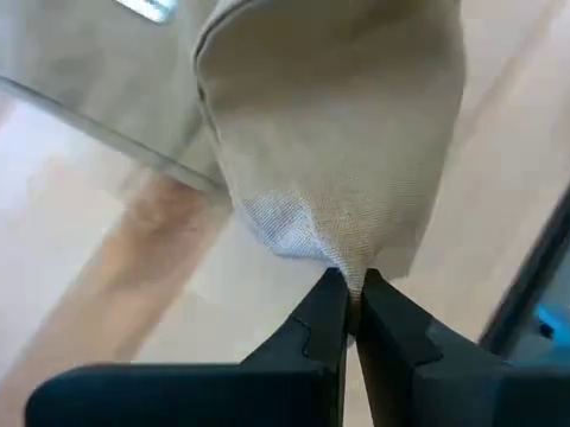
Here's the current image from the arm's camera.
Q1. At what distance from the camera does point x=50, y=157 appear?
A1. 203 millimeters

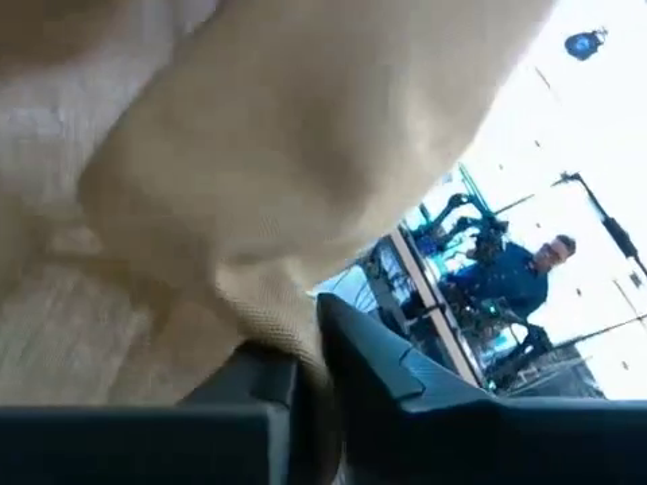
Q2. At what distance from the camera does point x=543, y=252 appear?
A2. 2507 millimeters

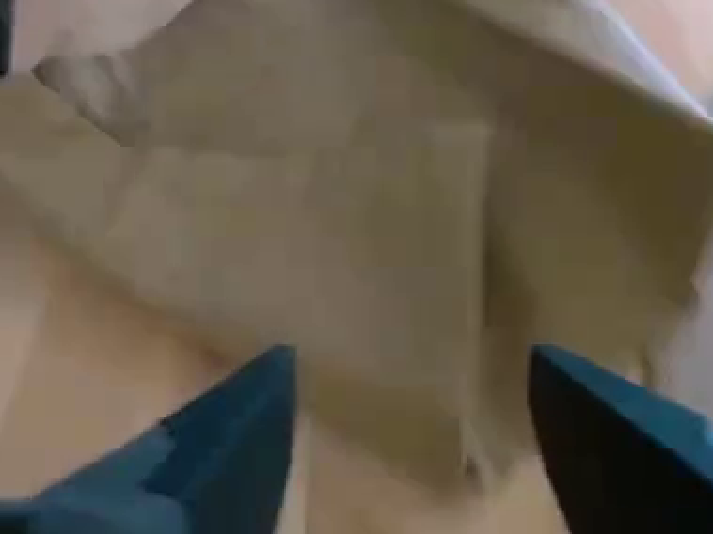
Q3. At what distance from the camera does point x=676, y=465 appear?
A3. 63 millimeters

